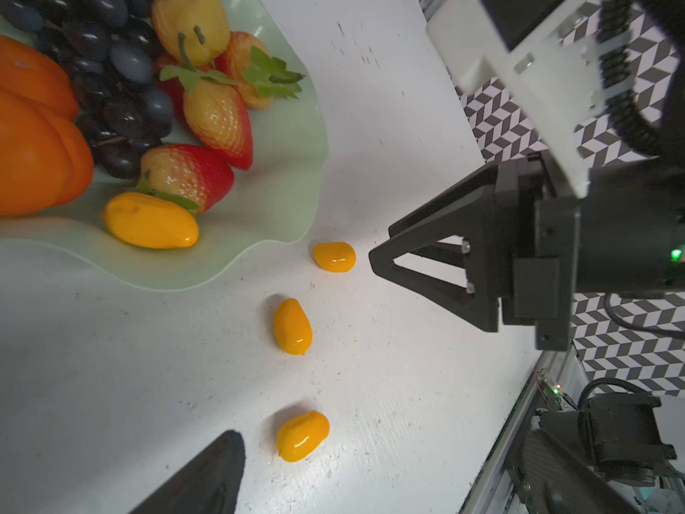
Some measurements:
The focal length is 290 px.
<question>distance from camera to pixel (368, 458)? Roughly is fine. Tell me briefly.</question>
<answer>The camera sees pixel (368, 458) at a depth of 227 millimeters.</answer>
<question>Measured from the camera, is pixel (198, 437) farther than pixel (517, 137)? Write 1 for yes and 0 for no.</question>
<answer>0</answer>
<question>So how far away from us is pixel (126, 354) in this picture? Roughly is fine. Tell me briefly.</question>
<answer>Pixel (126, 354) appears at a camera distance of 163 millimeters.</answer>
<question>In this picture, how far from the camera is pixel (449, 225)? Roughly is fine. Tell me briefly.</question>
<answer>Pixel (449, 225) has a depth from the camera of 136 millimeters.</answer>
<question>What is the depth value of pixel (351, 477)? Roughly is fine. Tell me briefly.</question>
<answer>From the lens, pixel (351, 477) is about 213 millimeters away.</answer>
